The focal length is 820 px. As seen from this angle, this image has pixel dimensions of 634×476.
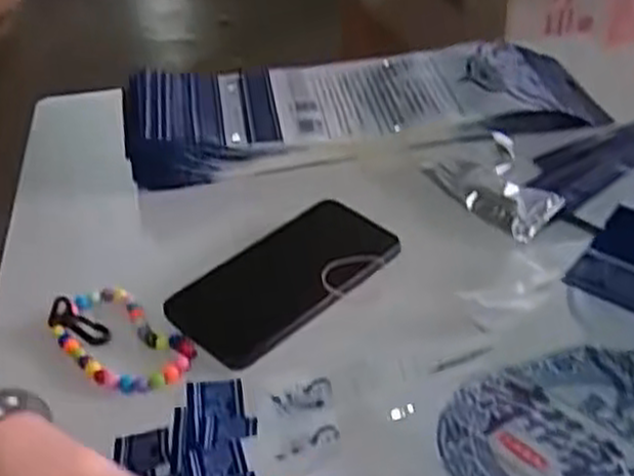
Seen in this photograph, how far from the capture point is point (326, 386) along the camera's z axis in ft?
1.438

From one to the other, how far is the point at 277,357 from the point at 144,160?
0.232 meters

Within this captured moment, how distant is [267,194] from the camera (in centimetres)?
66.0

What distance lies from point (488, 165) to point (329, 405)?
294 mm

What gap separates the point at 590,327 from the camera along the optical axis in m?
0.430

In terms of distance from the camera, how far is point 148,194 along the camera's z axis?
0.663m

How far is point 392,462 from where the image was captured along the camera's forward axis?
14.90 inches

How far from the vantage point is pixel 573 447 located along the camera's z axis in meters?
0.372

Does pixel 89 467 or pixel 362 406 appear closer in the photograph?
pixel 89 467

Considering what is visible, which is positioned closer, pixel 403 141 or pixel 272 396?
pixel 272 396

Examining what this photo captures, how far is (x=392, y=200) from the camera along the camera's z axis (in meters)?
0.647

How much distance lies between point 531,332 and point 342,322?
12.3cm

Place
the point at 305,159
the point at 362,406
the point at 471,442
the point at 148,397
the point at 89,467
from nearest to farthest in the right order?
1. the point at 89,467
2. the point at 471,442
3. the point at 362,406
4. the point at 148,397
5. the point at 305,159

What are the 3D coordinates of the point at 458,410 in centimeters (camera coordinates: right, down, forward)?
(6.9, 8.4, 39.7)

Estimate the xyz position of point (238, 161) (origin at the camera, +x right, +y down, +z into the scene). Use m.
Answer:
(-0.063, -0.061, 0.653)

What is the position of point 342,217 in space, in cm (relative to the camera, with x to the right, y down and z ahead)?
(1.8, -1.4, 58.2)

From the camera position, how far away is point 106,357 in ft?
1.680

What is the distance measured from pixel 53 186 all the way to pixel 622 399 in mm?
536

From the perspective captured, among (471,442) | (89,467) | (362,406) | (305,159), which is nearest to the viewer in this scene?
(89,467)

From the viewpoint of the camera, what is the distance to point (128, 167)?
0.628 metres

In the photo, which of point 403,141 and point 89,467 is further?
point 403,141

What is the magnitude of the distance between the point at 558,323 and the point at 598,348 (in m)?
0.032

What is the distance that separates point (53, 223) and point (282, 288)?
0.266 m
